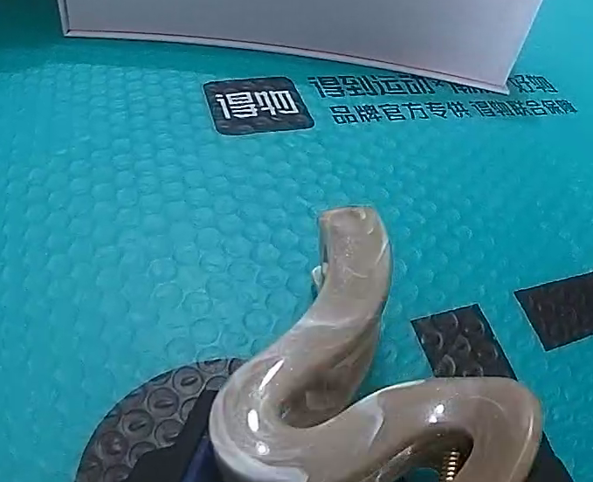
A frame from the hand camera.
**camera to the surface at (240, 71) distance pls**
Looks like 8.8 inches.

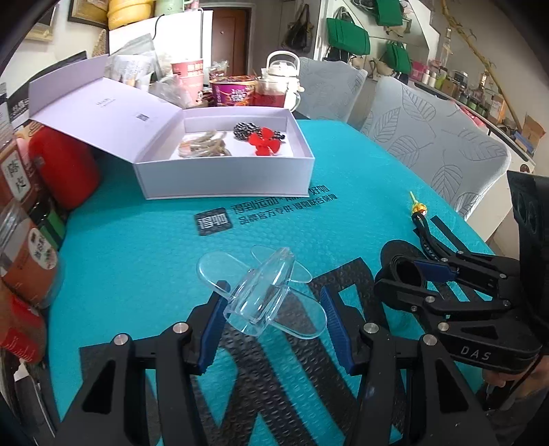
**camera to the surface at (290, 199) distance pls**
Looks like 10.5 inches.

